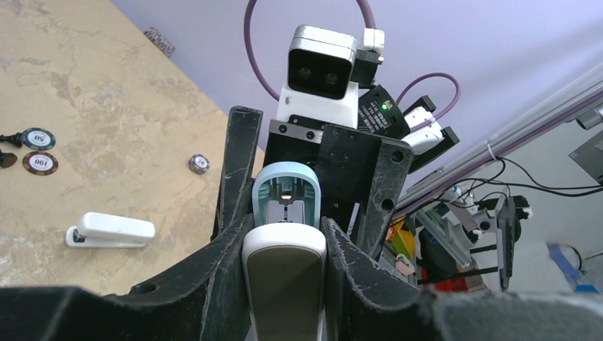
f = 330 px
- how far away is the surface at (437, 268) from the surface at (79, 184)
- 54.2in.
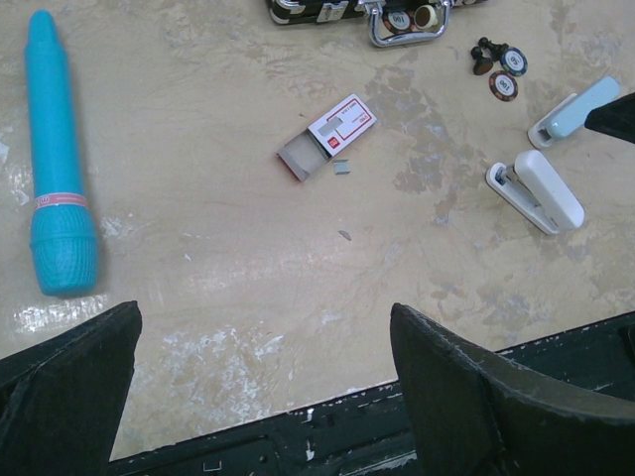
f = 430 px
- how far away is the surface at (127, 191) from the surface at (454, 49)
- 15.8in.
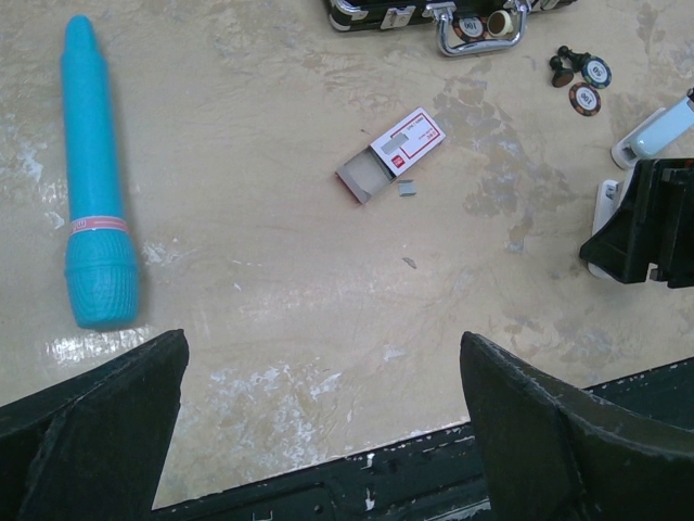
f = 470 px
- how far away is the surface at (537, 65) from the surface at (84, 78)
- 16.9in.
